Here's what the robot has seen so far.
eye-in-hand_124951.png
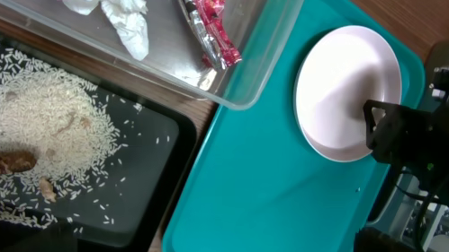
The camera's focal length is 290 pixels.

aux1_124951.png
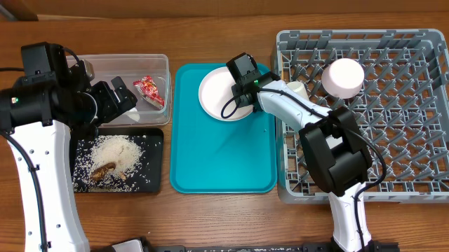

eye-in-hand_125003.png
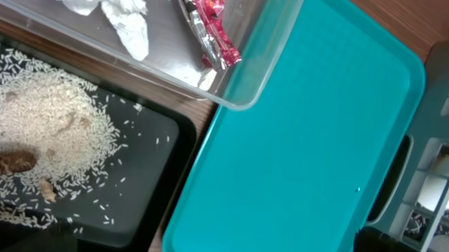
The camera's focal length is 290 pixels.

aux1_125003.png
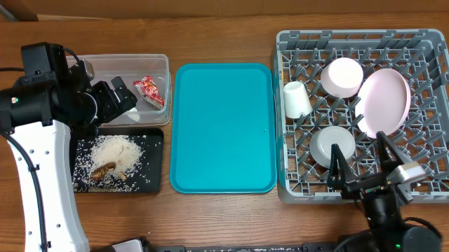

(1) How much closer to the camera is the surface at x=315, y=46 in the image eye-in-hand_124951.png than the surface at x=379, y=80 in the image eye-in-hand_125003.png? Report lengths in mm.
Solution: 70 millimetres.
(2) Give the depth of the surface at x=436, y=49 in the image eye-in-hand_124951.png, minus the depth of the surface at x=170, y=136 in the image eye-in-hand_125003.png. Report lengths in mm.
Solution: 148 millimetres.
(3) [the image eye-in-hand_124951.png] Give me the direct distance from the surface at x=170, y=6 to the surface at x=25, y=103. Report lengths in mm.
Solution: 178 millimetres.
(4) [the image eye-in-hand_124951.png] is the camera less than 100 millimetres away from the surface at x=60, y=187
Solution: No.
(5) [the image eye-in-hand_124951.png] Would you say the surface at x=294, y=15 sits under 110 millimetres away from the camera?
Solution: No.
